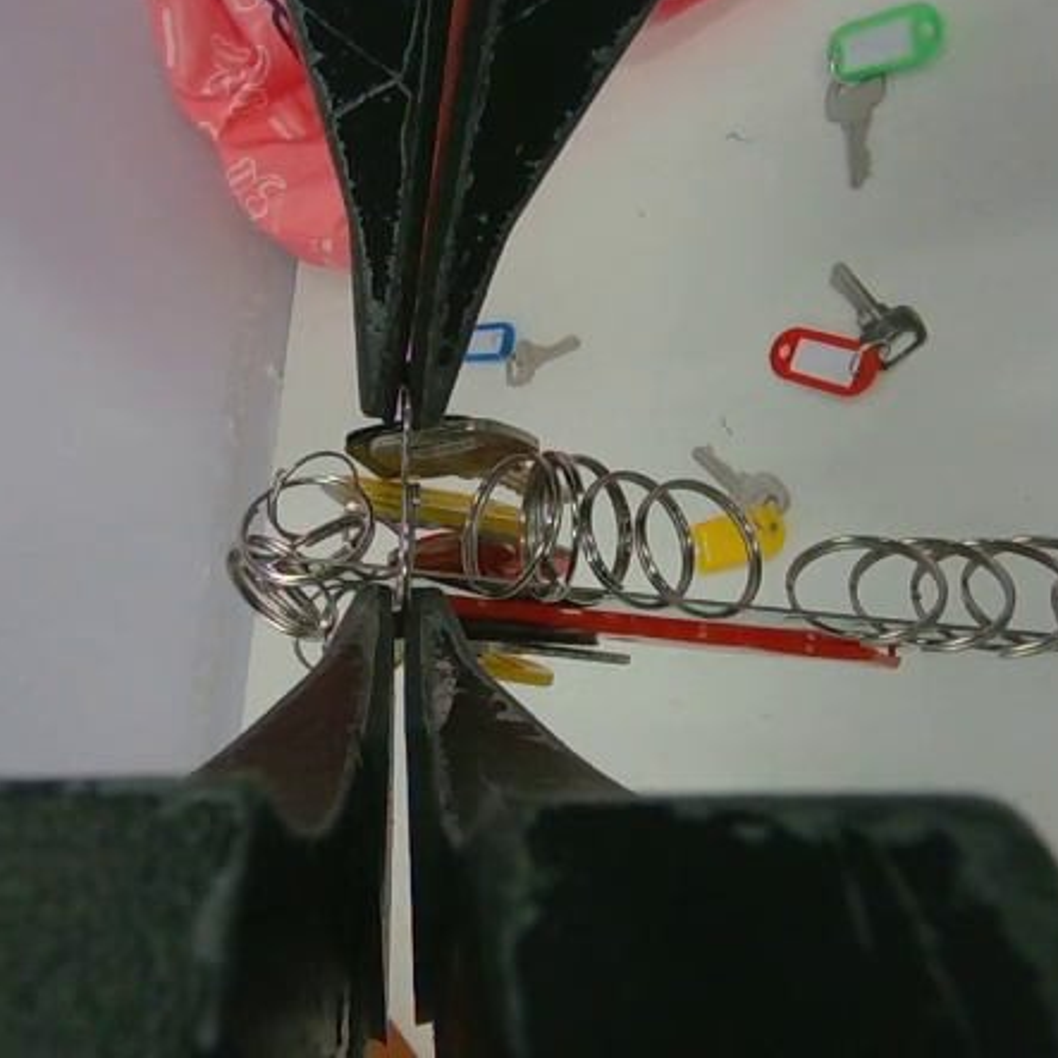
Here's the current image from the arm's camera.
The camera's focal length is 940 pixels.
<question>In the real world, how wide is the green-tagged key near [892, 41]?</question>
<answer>1.0 inches</answer>
